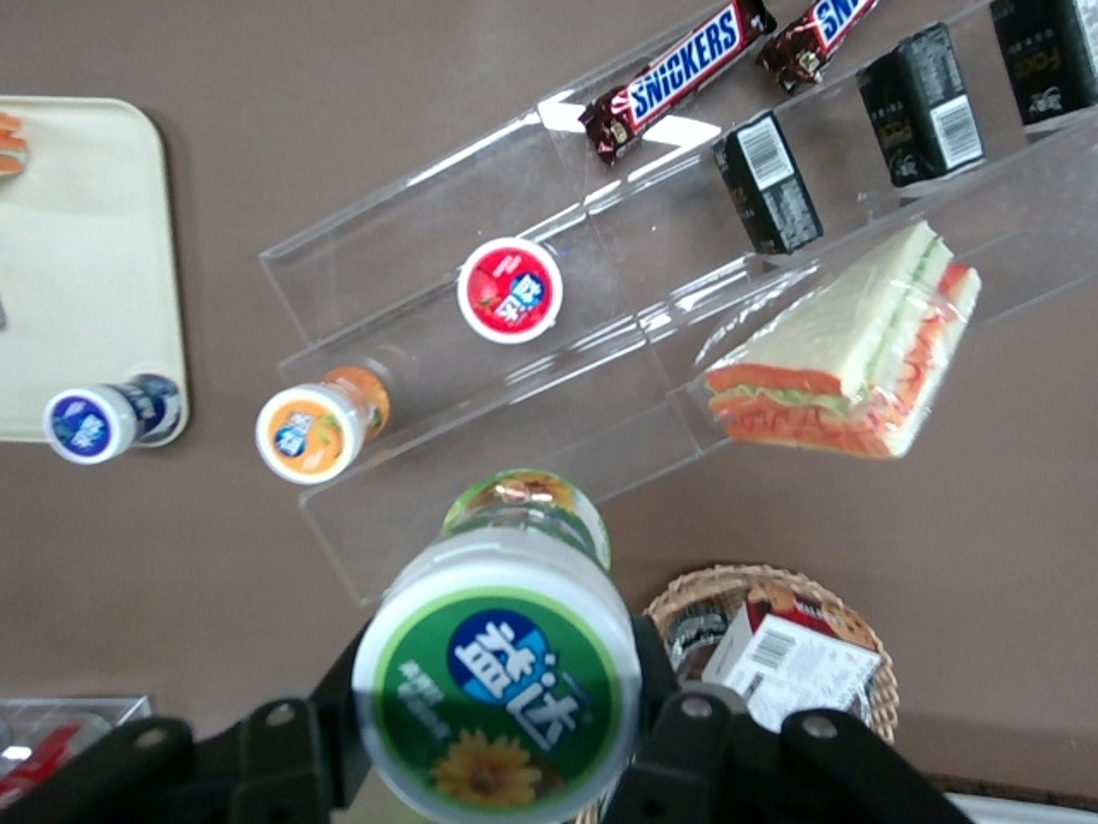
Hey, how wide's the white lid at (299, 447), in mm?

The width of the white lid at (299, 447) is 59 millimeters.

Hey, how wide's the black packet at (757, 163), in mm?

The width of the black packet at (757, 163) is 39 millimeters.

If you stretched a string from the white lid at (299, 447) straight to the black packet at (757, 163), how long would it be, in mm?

A straight line from the white lid at (299, 447) to the black packet at (757, 163) would be 295 millimeters long.

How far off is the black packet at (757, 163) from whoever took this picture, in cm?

The z-distance from the camera to the black packet at (757, 163) is 35.3 centimeters.

